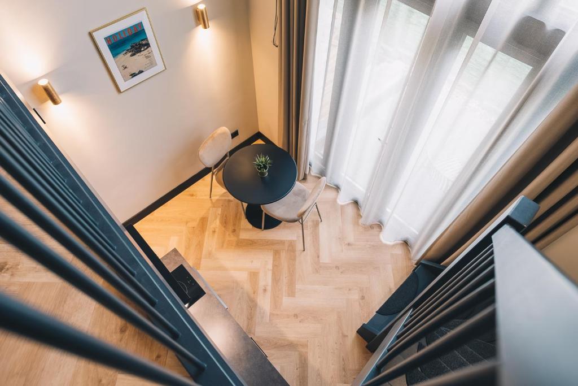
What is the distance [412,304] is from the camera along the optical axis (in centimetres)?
176

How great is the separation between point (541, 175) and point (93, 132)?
9.99 ft

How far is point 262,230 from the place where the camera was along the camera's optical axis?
360 cm

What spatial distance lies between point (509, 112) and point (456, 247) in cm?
110

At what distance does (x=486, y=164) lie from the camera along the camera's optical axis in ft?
7.25

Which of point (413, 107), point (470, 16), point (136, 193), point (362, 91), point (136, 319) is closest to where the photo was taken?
point (136, 319)

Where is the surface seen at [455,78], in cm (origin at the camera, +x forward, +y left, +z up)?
(206, -98, 67)

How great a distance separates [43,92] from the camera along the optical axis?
2336mm

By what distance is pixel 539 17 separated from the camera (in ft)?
5.28

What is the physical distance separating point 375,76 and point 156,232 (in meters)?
2.54

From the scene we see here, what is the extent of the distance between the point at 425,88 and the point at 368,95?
1.97 ft

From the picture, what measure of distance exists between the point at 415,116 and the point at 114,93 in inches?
89.4

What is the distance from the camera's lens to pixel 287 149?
12.5 feet

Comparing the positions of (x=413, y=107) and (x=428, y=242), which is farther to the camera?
(x=428, y=242)

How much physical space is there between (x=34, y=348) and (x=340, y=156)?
296 cm

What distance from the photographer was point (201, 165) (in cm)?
395

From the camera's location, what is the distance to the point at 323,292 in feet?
10.6

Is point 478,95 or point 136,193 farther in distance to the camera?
point 136,193

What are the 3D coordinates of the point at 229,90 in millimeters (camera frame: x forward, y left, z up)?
(3654, 619, 1068)

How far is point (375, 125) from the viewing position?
2.95m

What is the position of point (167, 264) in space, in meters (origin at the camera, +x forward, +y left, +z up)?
(2.58, 0.89, -0.52)

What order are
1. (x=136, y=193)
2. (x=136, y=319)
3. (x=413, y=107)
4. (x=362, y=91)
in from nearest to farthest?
(x=136, y=319) → (x=413, y=107) → (x=362, y=91) → (x=136, y=193)

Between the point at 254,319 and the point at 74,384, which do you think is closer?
the point at 74,384
